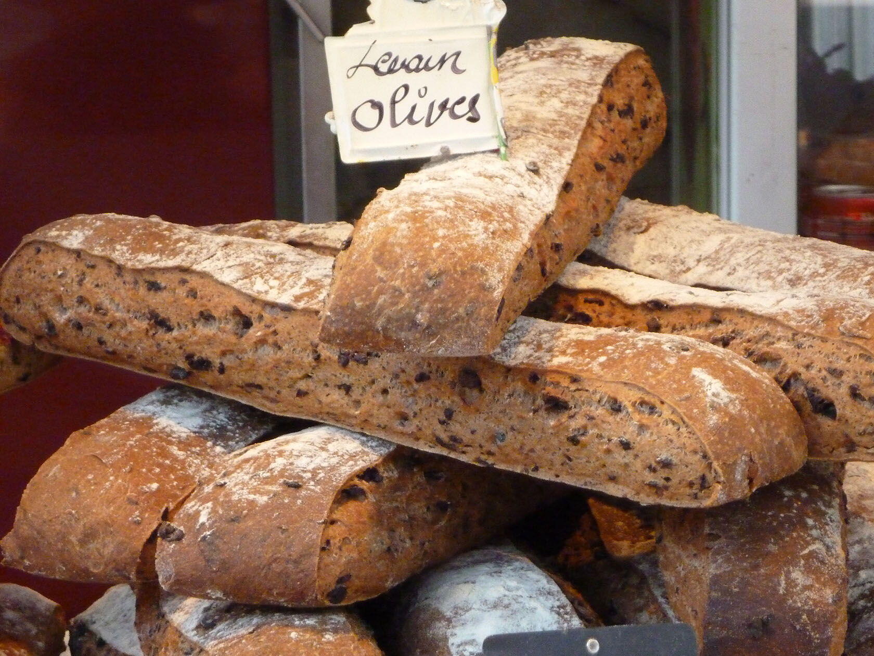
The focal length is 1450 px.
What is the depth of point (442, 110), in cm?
70.2
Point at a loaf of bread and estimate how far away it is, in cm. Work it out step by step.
Position in the image: (332, 520)
Edge pixels: (161, 545), (563, 489)
Size in the image = sqrt((563 - 161)^2 + (545 - 489)^2) = 406 px
True size: about 18.0 cm
Distance from the camera = focal length * true size / size in the image = 1450 * 18.0 / 406 = 64.3 cm
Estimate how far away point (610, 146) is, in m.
0.775
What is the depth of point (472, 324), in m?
0.604
